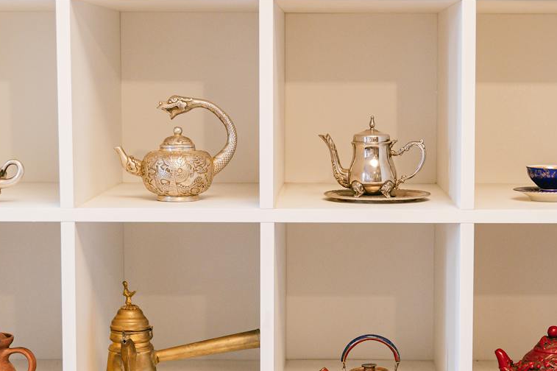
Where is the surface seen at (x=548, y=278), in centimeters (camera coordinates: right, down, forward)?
(52, 18, 213)

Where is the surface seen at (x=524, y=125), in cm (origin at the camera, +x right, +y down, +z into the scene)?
(47, -11, 212)

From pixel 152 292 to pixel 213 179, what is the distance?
0.86ft

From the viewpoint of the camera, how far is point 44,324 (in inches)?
86.1

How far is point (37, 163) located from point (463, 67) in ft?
2.90

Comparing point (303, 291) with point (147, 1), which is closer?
point (147, 1)

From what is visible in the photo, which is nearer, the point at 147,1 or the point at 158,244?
the point at 147,1

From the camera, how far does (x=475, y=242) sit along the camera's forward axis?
2163mm

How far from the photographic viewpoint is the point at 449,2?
173 cm

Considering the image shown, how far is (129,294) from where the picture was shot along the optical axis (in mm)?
1860

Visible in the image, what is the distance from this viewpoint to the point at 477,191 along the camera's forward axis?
202cm

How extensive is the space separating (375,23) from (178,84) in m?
0.39

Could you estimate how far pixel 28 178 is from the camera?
7.11 feet

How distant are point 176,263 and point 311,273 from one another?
0.26 meters

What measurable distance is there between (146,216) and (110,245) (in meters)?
0.33

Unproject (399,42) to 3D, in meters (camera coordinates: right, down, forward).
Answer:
(0.23, -0.27, 2.13)

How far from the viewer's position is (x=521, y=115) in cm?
212

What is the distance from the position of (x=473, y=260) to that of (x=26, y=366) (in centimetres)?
88

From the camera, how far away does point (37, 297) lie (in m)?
2.19

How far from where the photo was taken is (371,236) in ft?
7.07
